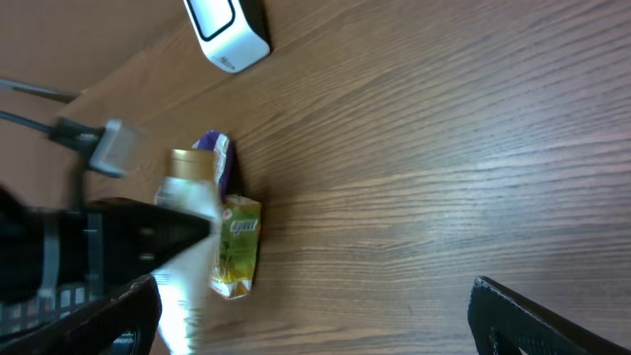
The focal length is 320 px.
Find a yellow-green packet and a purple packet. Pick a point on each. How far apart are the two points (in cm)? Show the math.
Yellow-green packet: pixel (235, 264), depth ≈ 42.6 cm
Purple packet: pixel (213, 142), depth ≈ 46.6 cm
Offset in the image plane ≈ 17.2 cm
Depth offset = 46.6 - 42.6 = 4.0 cm
Distance = √(offset in the image plane² + depth offset²) = √(17.2² + 4.0²) = 17.7 cm
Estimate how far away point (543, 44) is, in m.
0.290
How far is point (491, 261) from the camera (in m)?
0.298
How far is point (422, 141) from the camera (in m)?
0.343
